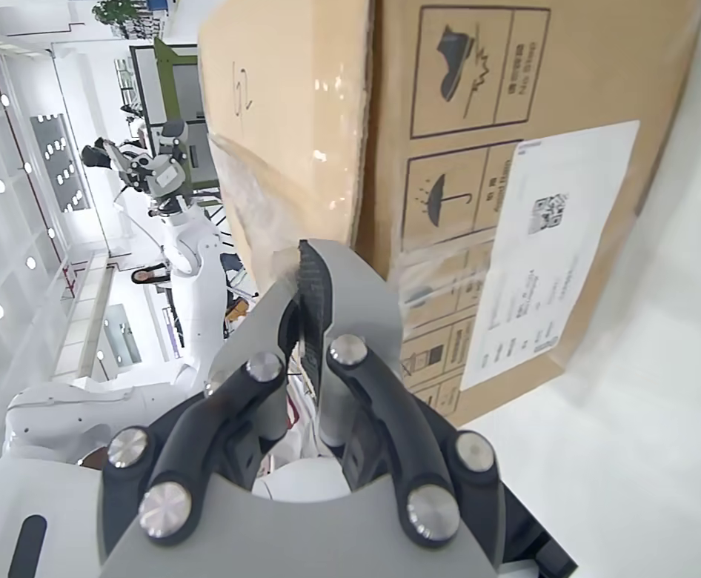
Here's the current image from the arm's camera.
Relative to the camera, is the point at [120, 134] nearer than the white label at [556, 246]? Write 1 for yes and 0 for no.
=> 0
Tell me which of the point at [162, 20] and the point at [284, 140] sits nearer to the lens.
=> The point at [284, 140]
What's the z-distance of the point at [652, 101] from the camera?
=> 15cm
How far do you reckon the point at [13, 161] is from the white label at [556, 246]?
=> 768cm
Compute the norm of the vector from the point at [98, 240] to the point at [284, 140].
=> 708cm
Give me the depth of the point at [377, 422].
=> 8cm
The point at [98, 240]: more than 1000cm from the lens or not? Write 1 for yes and 0 for no.
=> 0
Taking depth into account, what's the distance between the point at [162, 20] and the point at [377, 422]?
=> 650cm
